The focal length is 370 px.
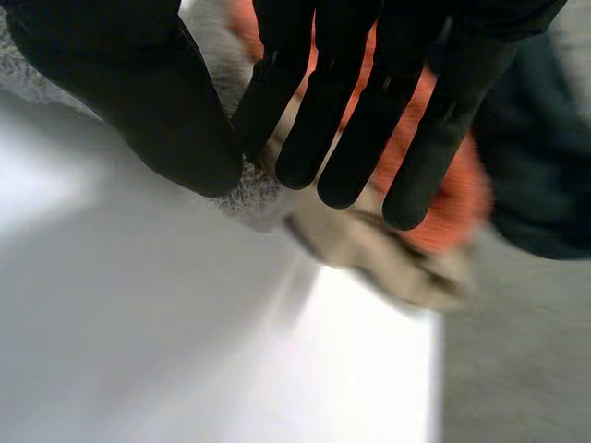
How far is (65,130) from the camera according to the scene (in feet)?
0.523

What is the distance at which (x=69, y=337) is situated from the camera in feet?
0.397

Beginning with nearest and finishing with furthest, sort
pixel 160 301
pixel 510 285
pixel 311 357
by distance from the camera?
pixel 160 301, pixel 311 357, pixel 510 285

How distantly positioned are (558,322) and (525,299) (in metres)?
0.082

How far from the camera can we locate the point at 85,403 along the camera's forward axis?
0.114 m

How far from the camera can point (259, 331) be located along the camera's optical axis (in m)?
0.173

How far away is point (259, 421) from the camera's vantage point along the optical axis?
15.2cm

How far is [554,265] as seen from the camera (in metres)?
0.670

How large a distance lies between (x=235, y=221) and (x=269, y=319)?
54 mm

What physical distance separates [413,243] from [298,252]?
6.6 centimetres

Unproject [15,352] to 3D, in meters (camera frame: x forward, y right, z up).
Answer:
(0.110, -0.084, -0.041)

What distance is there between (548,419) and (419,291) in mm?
945

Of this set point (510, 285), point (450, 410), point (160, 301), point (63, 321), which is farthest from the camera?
point (450, 410)

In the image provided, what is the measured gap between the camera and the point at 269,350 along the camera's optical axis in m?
0.172

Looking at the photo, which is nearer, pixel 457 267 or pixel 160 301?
pixel 160 301

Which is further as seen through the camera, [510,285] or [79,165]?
[510,285]

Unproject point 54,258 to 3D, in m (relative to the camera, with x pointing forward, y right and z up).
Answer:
(0.131, -0.086, -0.015)

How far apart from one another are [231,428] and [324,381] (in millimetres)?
58

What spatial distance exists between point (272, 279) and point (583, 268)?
0.712 metres

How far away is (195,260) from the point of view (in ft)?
0.556

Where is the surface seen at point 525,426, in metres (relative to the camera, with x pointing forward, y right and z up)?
(0.914, 0.592, -0.529)

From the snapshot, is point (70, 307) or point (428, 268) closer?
point (70, 307)

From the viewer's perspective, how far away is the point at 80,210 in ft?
0.480
